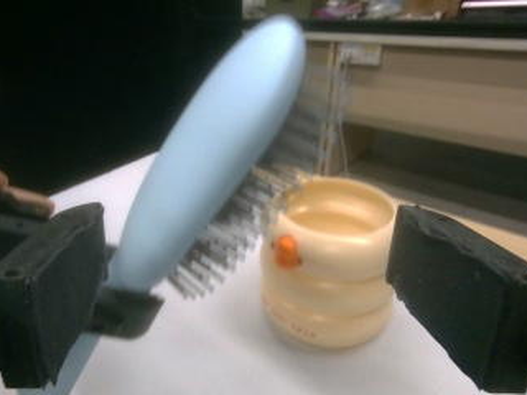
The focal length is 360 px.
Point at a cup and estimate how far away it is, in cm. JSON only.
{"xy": [331, 272], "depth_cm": 22.6}
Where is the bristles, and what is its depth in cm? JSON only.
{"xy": [236, 229], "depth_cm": 13.0}
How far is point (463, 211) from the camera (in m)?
1.589
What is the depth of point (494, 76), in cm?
127.1
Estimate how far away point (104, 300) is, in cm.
15.1
